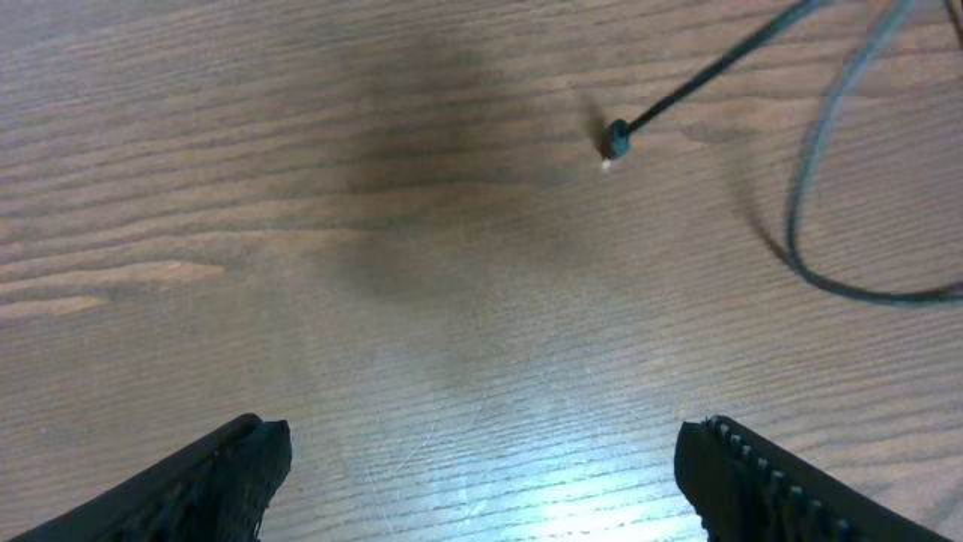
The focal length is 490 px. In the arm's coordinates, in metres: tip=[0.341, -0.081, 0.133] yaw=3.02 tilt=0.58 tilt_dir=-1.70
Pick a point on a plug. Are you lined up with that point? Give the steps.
Plug: pixel (616, 142)
Spot straight below the gripper: (480, 376)
Offset right in the picture ≈ 0.066 m
Offset up in the picture ≈ 0.117 m
Picture right, in the arm's axes = (cos(yaw), sin(yaw)) = (cos(3.02), sin(3.02)) = (-0.993, 0.121)
Picture up, in the arm's axes = (-sin(yaw), cos(yaw)) = (-0.121, -0.993)
Move = offset right · picture right + offset up · picture up = 0.066 · (-0.993, 0.121) + 0.117 · (-0.121, -0.993) = (-0.080, -0.108) m
Target = tip + move = (0.341, -0.081) + (-0.080, -0.108) = (0.261, -0.189) m
Distance to move = √((-0.080)² + (-0.108)²) = 0.134 m
Lined up (within 0.02 m)? 0.134 ≥ 0.02, so no
